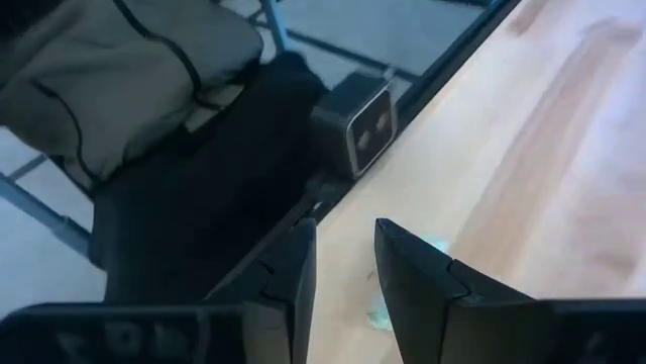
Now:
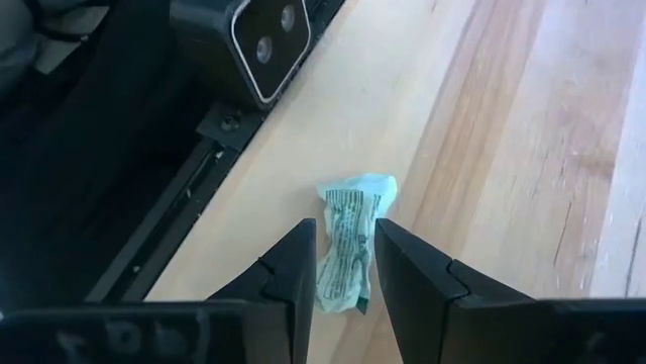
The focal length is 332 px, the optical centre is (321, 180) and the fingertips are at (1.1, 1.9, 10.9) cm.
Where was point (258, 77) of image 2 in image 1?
[359, 158]
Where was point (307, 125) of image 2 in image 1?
[383, 196]
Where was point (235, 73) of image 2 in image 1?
[343, 154]
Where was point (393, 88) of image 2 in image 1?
[454, 176]
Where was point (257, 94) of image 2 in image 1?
[354, 169]
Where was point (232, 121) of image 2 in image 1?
[330, 185]
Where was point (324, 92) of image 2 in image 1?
[399, 174]
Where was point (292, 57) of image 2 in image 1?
[379, 147]
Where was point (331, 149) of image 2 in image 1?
[400, 215]
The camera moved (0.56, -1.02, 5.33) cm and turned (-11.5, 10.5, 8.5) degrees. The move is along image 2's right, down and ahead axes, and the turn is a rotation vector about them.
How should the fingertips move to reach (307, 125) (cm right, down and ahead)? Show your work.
In image 1: (383, 196)
Lens distortion: small, but the parallax is too slight for a reliable depth
Depth by eye ≈ 14.7 cm
Right of the camera = (x - centre x) · depth / focal length = (307 - 321) · 14.7 / 332 = -0.6 cm
Down from the camera = (y - centre y) · depth / focal length = (125 - 180) · 14.7 / 332 = -2.4 cm
From the fingertips = (right, down, depth) - fingertips = (-0.6, -2.4, 14.7) - (1.1, 1.9, 10.9) = (-1.7, -4.3, 3.8) cm
Between the fingers? no
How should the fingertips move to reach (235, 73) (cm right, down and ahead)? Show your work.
In image 1: (343, 154)
Lens distortion: small
With the camera's turn undone = (343, 154) rotated by (11.5, -10.5, -8.5) degrees = (272, 86)
Shift in x = 272 - 235 = 37 px
Pixels from centre = 272 - 321 = -49 px
Depth = (focal length · move right - pixels from centre · move ahead) / shift = (332 · 0.56 - (-49) · 5.33) / 37 = (185.92 - (-261.17)) / 37 = 447.09 / 37 = 12.1 cm
Right of the camera = (x - centre x) · depth / focal length = (235 - 321) · 12.1 / 332 = -3.1 cm
Down from the camera = (y - centre y) · depth / focal length = (73 - 180) · 12.1 / 332 = -3.9 cm
From the fingertips = (right, down, depth) - fingertips = (-3.1, -3.9, 12.1) - (1.1, 1.9, 10.9) = (-4.2, -5.8, 1.2) cm
Between the fingers? no
